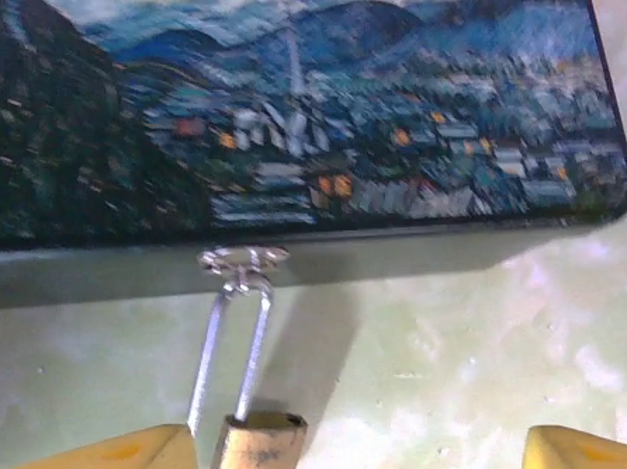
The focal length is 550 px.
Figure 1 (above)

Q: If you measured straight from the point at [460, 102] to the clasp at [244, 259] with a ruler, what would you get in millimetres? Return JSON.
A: {"result_mm": 77}
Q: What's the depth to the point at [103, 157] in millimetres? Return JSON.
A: {"result_mm": 139}
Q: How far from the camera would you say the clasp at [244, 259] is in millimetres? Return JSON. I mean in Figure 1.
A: {"result_mm": 148}
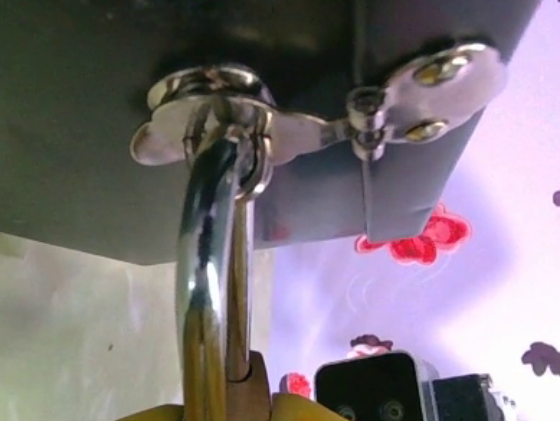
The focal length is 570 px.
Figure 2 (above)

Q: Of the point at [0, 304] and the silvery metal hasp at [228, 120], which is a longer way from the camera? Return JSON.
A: {"result": "point at [0, 304]"}
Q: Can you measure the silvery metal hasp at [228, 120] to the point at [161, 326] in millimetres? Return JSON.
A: {"result_mm": 217}
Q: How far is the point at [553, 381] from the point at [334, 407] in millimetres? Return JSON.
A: {"result_mm": 439}
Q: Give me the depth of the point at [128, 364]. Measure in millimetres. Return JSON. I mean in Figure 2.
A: {"result_mm": 227}
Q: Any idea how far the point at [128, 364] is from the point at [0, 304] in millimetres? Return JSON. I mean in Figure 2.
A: {"result_mm": 92}
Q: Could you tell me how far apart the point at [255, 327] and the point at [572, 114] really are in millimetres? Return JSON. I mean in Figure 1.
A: {"result_mm": 136}
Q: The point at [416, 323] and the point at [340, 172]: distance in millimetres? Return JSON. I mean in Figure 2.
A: {"result_mm": 537}
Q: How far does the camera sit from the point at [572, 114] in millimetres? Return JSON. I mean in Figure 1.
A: {"result_mm": 167}
